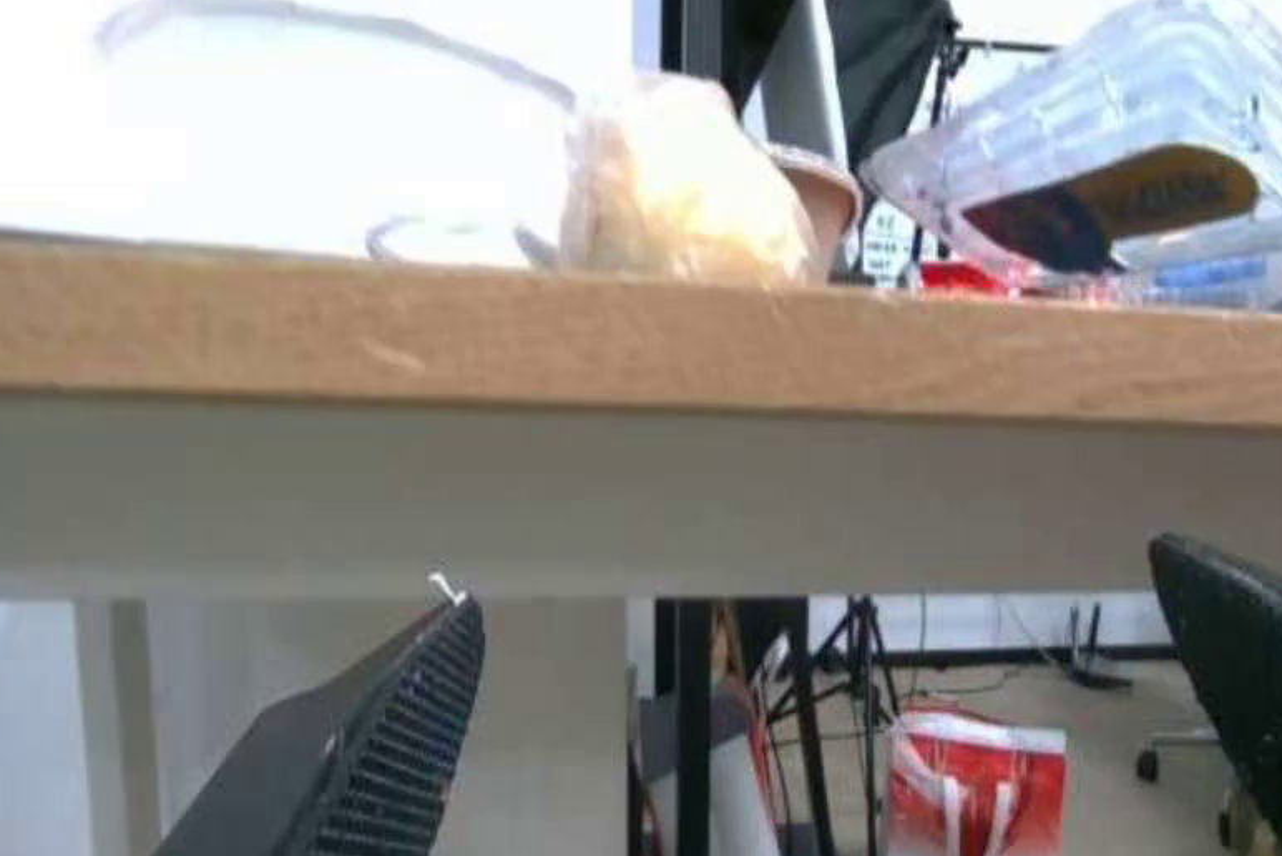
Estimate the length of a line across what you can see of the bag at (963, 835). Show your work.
Actual span ~ 29.2 cm
Edges: (884, 828), (1059, 844)
Span in the image = sqrt((1059 - 884)**2 + (844 - 828)**2) = 176 px
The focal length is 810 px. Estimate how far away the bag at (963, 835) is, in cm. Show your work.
Distance = focal length * actual span / span in the image = 810 * 29.2 / 176 = 134.4 cm
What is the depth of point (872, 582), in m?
0.27
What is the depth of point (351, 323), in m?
0.16
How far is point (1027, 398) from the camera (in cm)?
17.9
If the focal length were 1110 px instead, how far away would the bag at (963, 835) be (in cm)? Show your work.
Distance = focal length * actual span / span in the image = 1110 * 29.2 / 176 = 184.2 cm
